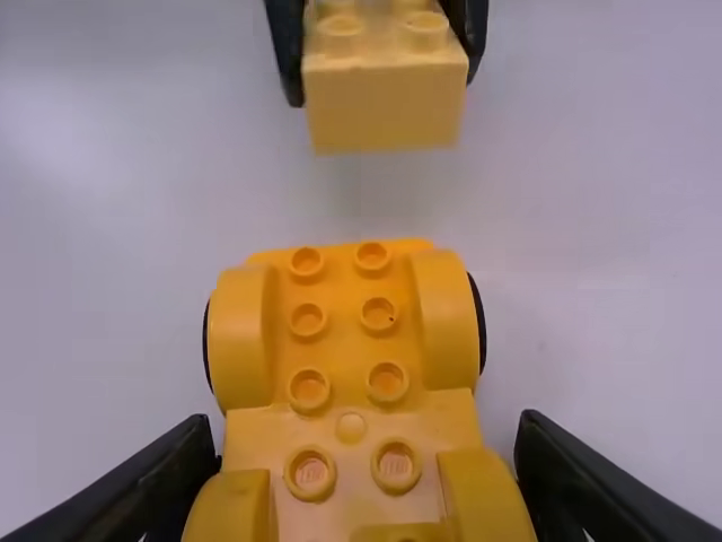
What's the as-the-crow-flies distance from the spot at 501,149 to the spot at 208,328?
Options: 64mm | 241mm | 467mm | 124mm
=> 124mm
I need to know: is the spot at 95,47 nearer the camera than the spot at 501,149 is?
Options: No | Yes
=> No
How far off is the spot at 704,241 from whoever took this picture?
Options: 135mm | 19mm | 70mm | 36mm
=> 135mm
